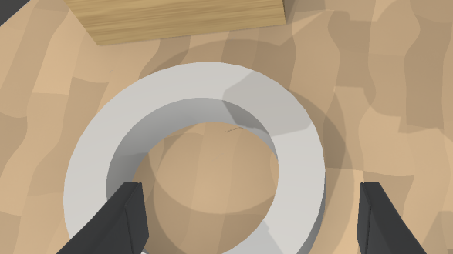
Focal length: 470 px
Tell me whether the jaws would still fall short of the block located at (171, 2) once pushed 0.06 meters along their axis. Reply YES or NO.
YES.

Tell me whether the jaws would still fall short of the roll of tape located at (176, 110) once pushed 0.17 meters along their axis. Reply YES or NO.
NO.

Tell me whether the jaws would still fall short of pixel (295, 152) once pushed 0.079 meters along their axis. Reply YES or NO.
NO.

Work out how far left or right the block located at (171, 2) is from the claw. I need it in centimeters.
left: 4.5

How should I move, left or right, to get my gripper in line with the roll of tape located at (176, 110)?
left

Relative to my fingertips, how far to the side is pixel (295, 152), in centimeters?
right: 1.5

